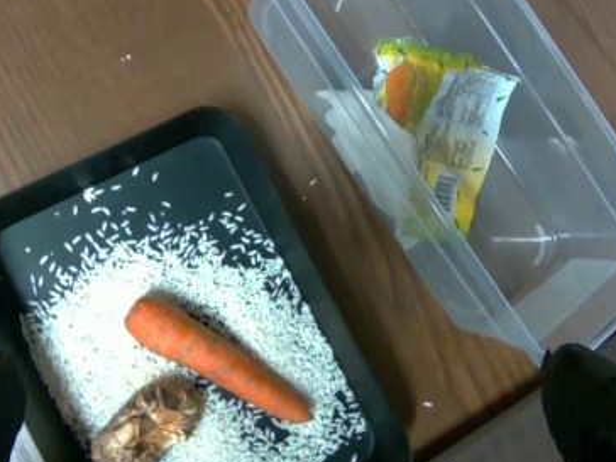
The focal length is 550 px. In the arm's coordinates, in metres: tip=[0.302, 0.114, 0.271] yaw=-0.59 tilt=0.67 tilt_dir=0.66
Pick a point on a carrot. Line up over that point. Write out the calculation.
Carrot: pixel (163, 325)
Spot straight below the gripper: (178, 302)
Error right in the image ≈ -0.010 m
Error up in the image ≈ -0.013 m
Image right, in the arm's axes = (cos(yaw), sin(yaw)) = (cos(-0.59), sin(-0.59)) = (0.831, -0.556)
Image up, in the arm's axes = (-sin(yaw), cos(yaw)) = (0.556, 0.831)
Move = error right * image right + error up * image up = -0.010 * (0.831, -0.556) + (-0.013) * (0.556, 0.831) = (-0.016, -0.005) m
Goal = tip + move = (0.302, 0.114) + (-0.016, -0.005) = (0.286, 0.109) m
Distance to move = sqrt((-0.016)^2 + (-0.005)^2) = 0.017 m
Lined up to begin with (within 0.02 m)? 0.017 < 0.02, so yes
